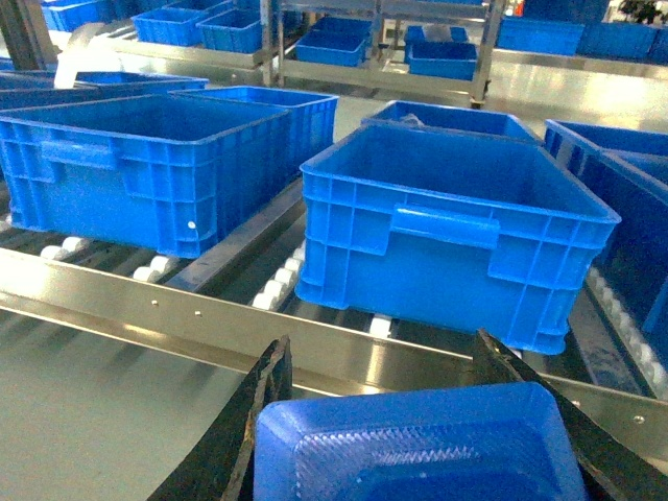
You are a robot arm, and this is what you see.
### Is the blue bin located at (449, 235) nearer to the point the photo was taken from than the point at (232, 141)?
yes

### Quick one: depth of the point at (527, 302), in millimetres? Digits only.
458

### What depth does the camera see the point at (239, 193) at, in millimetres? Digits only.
678

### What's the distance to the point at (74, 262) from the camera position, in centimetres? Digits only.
59.7

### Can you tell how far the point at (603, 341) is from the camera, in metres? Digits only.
0.467

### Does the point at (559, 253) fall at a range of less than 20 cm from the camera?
no

